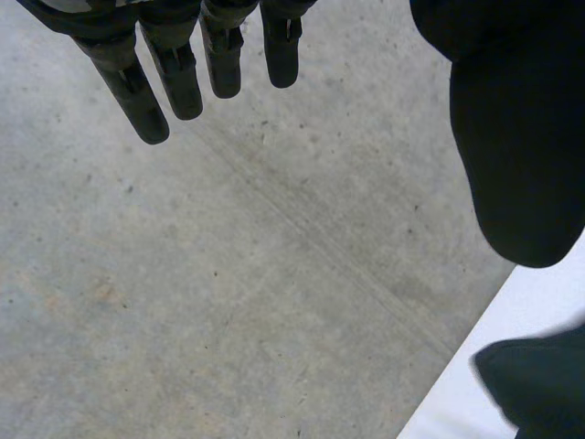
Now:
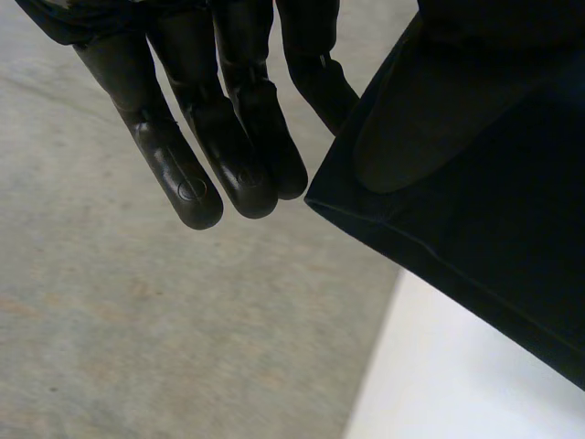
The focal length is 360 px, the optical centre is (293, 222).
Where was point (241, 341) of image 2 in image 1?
[197, 407]
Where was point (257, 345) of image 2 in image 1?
[214, 419]
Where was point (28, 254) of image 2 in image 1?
out of view
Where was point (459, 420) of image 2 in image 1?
out of view
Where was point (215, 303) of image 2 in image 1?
[185, 344]
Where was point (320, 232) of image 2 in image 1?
[342, 306]
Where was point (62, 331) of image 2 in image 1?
out of view
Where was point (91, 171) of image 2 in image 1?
[113, 140]
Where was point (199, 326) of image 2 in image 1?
[154, 366]
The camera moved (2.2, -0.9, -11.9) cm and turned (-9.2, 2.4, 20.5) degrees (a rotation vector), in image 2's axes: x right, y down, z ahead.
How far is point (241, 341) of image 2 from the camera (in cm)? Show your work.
In image 1: (197, 407)
Lens distortion: small
With the camera's turn undone = (197, 407) rotated by (9.2, -2.4, -20.5) degrees = (245, 364)
Parallax in y = 364 - 341 = 23 px
Pixels from centre = 364 - 222 = 142 px
Depth = (focal length × move down - pixels from centre × move ahead) / parallax = (360 × (-0.9) - 142 × (-11.9)) / 23 = (-324 - (-1689.8)) / 23 = 1365.8 / 23 = 59.4 cm
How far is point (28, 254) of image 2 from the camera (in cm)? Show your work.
In image 1: out of view, so can't triangulate
Estimated depth ≈ 58.1 cm
